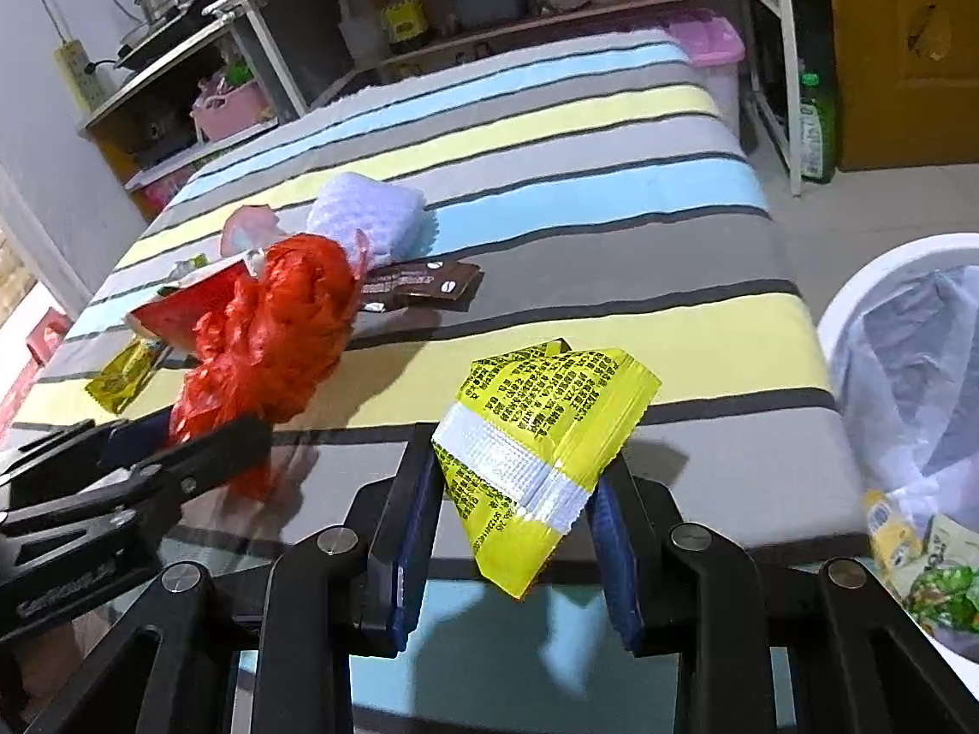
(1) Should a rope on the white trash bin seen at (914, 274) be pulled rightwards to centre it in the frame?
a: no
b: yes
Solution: a: no
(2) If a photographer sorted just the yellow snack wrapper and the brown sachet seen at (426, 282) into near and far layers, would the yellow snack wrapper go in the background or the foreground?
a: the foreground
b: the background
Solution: a: the foreground
